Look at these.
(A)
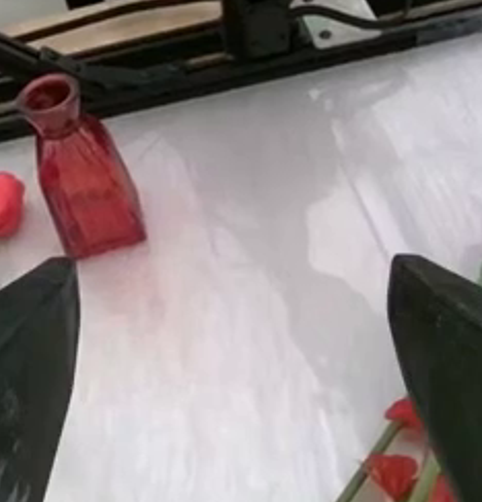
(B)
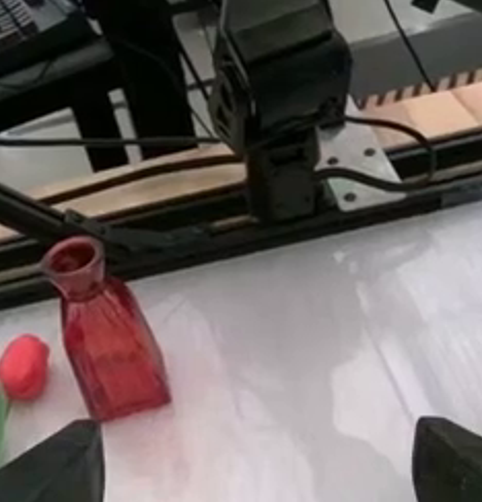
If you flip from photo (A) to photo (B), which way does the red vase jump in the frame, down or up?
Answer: down
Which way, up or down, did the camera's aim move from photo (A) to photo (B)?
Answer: up
